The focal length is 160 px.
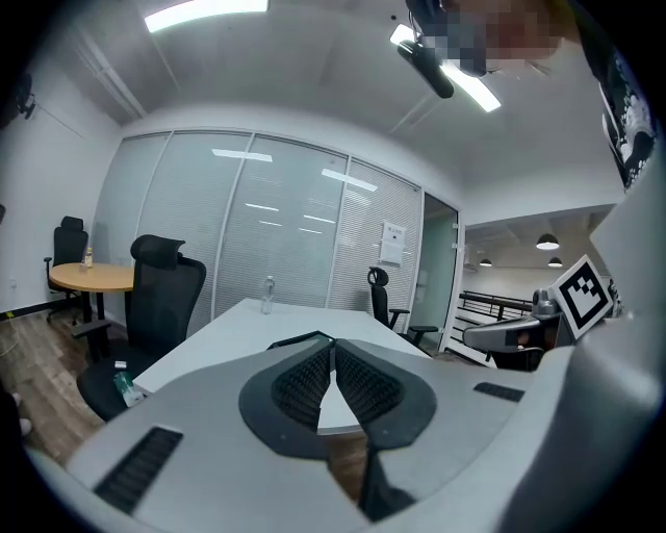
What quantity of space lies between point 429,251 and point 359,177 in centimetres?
153.4

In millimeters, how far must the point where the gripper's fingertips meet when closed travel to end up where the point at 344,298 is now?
1524

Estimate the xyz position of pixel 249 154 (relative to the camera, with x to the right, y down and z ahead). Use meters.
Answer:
(-0.847, -1.149, 1.324)

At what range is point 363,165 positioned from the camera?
5.418ft

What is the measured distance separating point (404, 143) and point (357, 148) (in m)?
0.835

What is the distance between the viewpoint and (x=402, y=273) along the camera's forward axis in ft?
5.872

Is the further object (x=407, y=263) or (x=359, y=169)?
(x=407, y=263)

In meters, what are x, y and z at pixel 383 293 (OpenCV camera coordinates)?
(0.404, 0.216, 1.165)

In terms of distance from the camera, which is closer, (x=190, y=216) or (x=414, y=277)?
(x=190, y=216)

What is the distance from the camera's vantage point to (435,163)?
6.479 ft

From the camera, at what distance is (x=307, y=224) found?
1.495m

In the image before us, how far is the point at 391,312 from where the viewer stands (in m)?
1.719

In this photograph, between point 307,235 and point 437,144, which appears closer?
point 307,235

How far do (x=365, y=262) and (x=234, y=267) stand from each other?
4.293 feet

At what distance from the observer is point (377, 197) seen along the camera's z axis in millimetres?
1696

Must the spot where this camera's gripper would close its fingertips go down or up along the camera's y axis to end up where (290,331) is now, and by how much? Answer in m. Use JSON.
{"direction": "down", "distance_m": 0.271}

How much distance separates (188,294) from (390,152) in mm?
2511

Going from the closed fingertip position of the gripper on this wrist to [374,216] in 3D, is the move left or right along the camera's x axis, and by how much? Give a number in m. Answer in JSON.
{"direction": "right", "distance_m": 0.475}

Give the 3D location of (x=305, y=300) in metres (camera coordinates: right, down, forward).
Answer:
(-0.249, 0.344, 1.495)

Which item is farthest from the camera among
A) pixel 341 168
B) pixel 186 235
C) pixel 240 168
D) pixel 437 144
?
pixel 437 144

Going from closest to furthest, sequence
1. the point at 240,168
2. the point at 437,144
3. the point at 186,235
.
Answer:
the point at 186,235, the point at 240,168, the point at 437,144

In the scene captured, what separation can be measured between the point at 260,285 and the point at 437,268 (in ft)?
8.270

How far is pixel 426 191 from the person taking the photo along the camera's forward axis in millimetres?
1893

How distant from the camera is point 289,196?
1446 millimetres

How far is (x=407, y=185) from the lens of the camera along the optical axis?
1820 millimetres

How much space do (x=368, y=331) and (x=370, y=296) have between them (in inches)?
32.78

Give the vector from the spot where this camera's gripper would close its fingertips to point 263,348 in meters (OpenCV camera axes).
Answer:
(-0.260, 0.260, 0.414)
